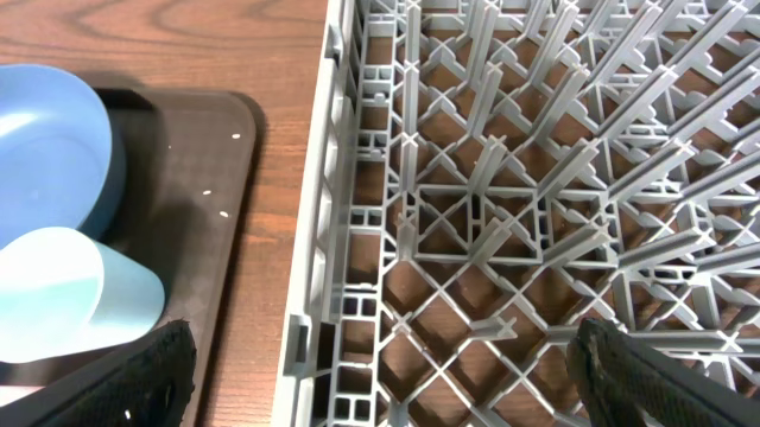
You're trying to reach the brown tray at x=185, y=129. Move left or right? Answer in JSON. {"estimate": "left"}
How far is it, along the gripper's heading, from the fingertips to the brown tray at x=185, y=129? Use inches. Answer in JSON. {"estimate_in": 10.7}
